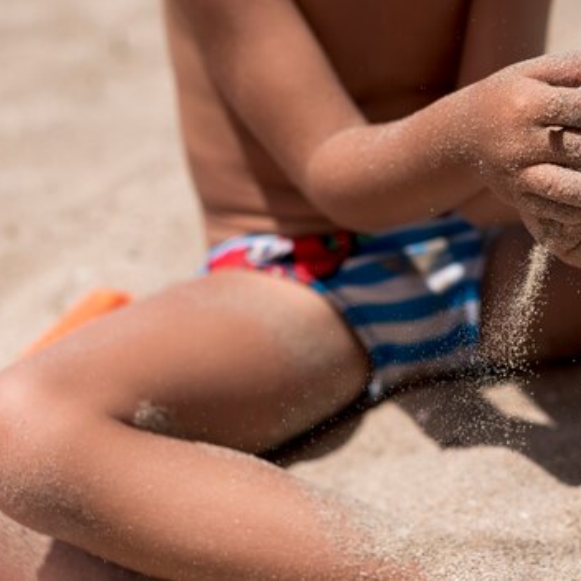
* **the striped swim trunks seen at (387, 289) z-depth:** 163.4 cm
